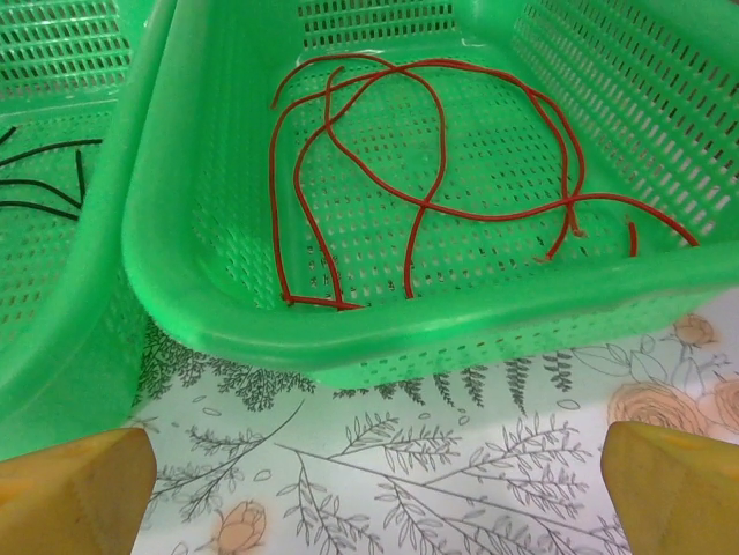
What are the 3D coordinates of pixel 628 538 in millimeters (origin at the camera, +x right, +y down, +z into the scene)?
(50, 51, 87)

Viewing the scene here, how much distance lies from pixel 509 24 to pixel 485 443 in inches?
13.44

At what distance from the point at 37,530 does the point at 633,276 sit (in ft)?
0.426

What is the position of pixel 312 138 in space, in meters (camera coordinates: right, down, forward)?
(-0.042, -0.096, 0.311)

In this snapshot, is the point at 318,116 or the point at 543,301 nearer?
the point at 543,301

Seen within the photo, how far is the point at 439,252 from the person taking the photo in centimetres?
25.0

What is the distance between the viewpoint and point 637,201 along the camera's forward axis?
241 millimetres

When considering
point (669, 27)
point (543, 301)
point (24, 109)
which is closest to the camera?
point (543, 301)

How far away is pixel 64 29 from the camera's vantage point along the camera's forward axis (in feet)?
1.113

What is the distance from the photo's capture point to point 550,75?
0.328 meters

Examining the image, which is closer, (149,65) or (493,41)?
(149,65)

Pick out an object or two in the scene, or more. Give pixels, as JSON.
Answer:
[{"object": "black cable", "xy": [45, 185]}]

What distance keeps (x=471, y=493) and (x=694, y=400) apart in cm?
10.8

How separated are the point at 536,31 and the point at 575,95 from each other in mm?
78

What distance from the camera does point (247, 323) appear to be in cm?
11.3

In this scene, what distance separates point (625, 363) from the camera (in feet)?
0.678

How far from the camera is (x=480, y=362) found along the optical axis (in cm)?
19.6

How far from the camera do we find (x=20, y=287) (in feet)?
0.814
